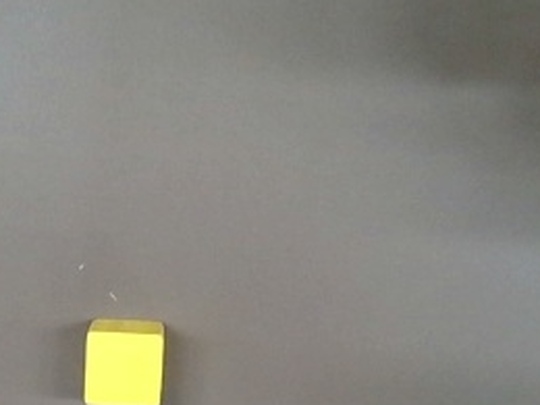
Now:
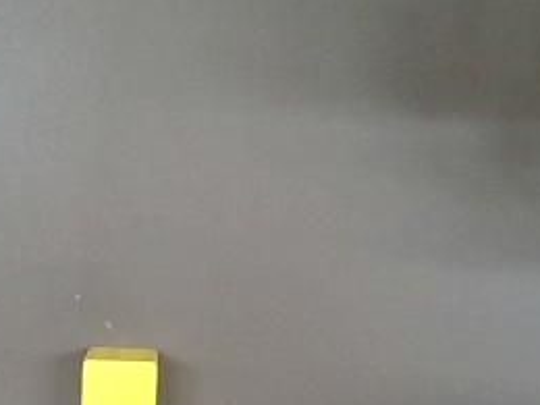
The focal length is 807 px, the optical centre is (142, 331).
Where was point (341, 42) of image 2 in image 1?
[357, 3]
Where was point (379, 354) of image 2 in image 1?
[390, 328]
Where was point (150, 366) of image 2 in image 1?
[156, 339]
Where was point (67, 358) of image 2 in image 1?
[70, 329]
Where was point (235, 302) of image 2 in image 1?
[244, 273]
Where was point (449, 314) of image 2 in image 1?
[464, 288]
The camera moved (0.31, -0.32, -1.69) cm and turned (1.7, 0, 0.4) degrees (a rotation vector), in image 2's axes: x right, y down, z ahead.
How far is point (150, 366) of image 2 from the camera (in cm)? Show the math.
Match in image 1: (156, 339)
Lens distortion: small
Without the rotation = (156, 339) rotated by (-1.7, 0, -0.4) degrees = (156, 363)
Disparity in x = 156 - 150 = 6 px, too small to triangulate
Depth by eye ~ 53.0 cm
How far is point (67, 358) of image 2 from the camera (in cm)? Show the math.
Match in image 1: (70, 329)
Lens distortion: small
Without the rotation = (70, 329) rotated by (-1.7, 0, -0.4) degrees = (70, 353)
Disparity in y = 353 - 358 = -5 px, too small to triangulate
Depth by eye ~ 58.6 cm
